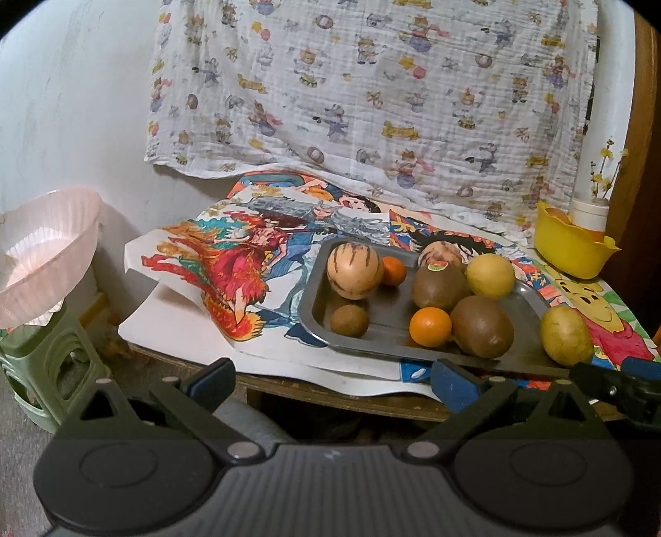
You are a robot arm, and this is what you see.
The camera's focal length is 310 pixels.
Between point (x=324, y=77) and point (x=217, y=173), the one more in the foreground is point (x=324, y=77).
The 3D distance between point (x=371, y=331) and point (x=449, y=139) comes to 46 cm.
A straight line from point (x=146, y=331) to point (x=324, y=77) would be 53 cm long.
